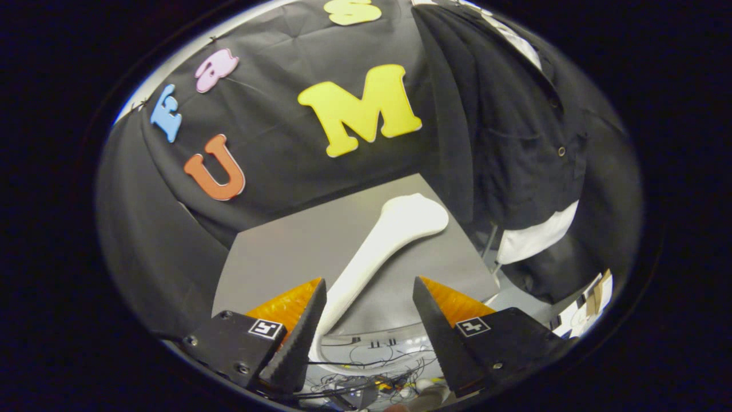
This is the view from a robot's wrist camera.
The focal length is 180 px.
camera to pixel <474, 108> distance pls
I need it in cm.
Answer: Estimated at 23.8 cm.
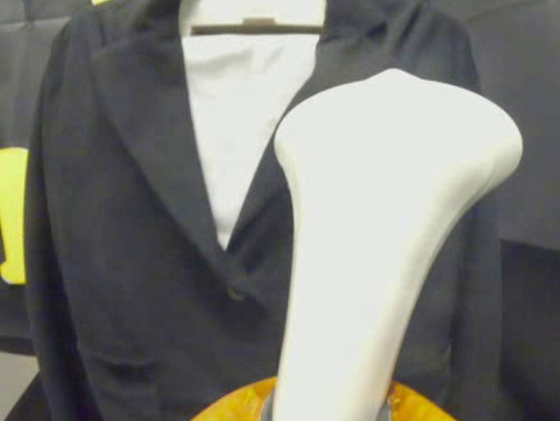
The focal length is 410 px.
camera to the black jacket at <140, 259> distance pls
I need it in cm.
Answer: Estimated at 31.5 cm.
